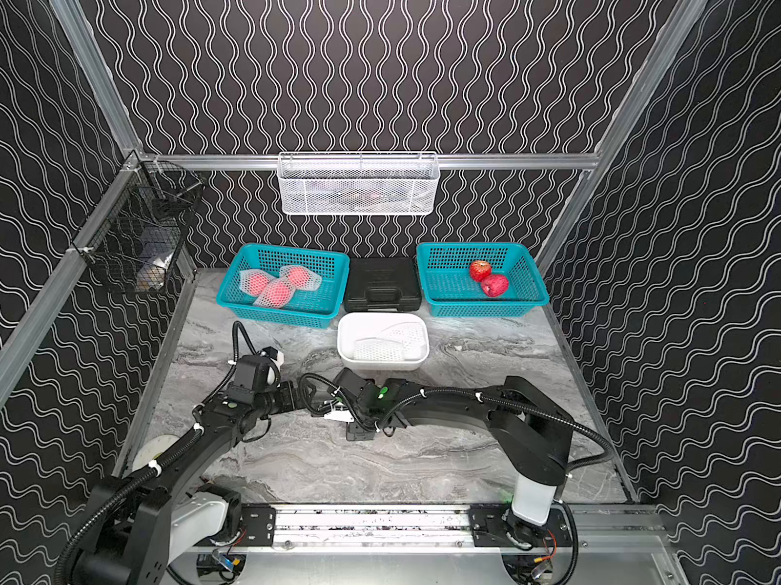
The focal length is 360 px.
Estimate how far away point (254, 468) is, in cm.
84.3
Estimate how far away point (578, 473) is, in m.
0.83
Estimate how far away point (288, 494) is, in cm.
80.1
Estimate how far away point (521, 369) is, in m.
1.00
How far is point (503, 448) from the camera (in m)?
0.48
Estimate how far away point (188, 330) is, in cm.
108.1
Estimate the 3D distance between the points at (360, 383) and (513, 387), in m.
0.28
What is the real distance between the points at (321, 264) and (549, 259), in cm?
74.2
